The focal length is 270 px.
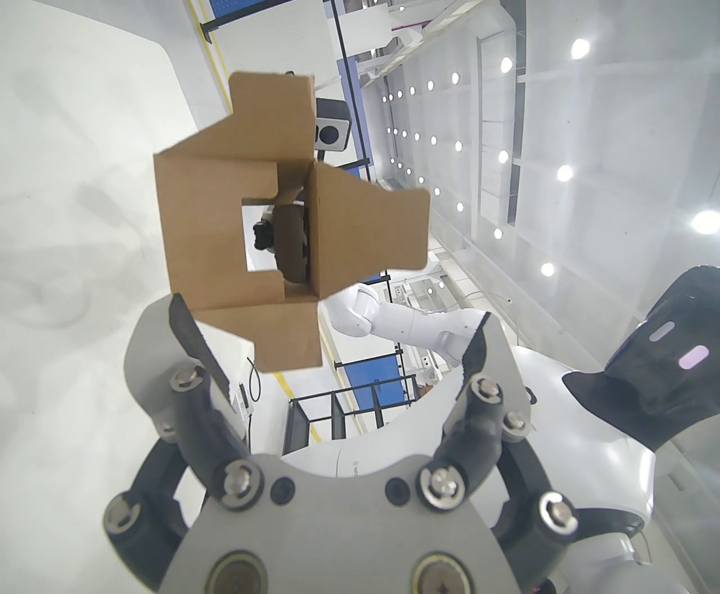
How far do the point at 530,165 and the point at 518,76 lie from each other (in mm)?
1161

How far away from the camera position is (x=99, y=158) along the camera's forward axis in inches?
11.99

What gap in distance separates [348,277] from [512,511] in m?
0.113

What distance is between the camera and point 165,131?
0.444 metres

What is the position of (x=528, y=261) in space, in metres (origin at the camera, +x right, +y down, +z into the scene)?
(3.068, -0.667, 4.380)

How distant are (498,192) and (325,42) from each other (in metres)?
3.614

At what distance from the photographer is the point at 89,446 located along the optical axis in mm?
232

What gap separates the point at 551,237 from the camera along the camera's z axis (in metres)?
3.775

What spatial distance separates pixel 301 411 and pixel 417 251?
93.82 inches

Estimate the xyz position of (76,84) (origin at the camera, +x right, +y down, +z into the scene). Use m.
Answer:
(-0.315, -0.255, 0.277)

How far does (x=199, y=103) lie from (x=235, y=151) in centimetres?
247.4

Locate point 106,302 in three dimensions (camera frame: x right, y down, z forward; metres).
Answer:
(-0.263, 0.000, 0.285)

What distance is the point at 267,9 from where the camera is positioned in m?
2.106

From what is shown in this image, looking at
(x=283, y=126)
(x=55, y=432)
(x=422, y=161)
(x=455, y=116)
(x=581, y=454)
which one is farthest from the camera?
(x=422, y=161)

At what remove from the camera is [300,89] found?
0.371 ft

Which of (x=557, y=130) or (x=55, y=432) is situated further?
(x=557, y=130)

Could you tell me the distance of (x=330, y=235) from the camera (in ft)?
0.458

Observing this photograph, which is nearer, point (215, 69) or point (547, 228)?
point (215, 69)

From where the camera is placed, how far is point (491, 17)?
11.022 ft

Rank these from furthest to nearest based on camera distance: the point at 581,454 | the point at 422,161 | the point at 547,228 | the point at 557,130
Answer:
the point at 422,161, the point at 547,228, the point at 557,130, the point at 581,454

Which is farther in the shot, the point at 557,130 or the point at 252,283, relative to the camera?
the point at 557,130

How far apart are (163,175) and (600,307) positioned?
4769mm

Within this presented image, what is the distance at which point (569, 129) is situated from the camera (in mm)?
3013
